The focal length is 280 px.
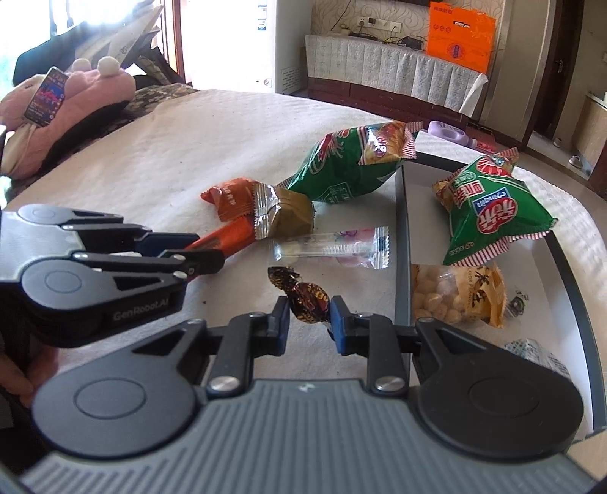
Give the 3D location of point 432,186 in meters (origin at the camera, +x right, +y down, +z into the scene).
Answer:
(0.139, -0.054, 0.294)

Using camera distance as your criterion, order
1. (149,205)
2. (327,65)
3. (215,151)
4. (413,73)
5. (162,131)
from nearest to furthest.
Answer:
(149,205), (215,151), (162,131), (413,73), (327,65)

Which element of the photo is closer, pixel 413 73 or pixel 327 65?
pixel 413 73

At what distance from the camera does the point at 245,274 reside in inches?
8.53

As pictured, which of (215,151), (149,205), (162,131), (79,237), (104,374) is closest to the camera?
(104,374)

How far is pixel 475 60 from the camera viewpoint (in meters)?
1.230

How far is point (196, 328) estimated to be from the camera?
0.081m

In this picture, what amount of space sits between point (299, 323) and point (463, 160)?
370mm

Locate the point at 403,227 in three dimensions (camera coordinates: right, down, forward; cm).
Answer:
(7.5, -0.6, 21.6)

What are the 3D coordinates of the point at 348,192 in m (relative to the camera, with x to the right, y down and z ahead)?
(0.038, -0.041, 0.270)

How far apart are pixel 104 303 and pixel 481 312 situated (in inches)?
8.18

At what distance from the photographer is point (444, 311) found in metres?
0.169

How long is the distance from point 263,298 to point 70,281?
137 mm

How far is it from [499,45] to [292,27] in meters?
1.509

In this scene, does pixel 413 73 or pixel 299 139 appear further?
pixel 413 73

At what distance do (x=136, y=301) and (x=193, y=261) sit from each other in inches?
2.73

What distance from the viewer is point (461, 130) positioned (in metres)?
1.536

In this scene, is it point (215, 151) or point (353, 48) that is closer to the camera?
point (215, 151)

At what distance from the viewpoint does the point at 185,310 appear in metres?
0.189

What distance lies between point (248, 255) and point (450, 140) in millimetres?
1686

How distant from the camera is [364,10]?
164.3 cm

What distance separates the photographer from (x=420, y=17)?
1503mm

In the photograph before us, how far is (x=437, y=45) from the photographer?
131.4cm
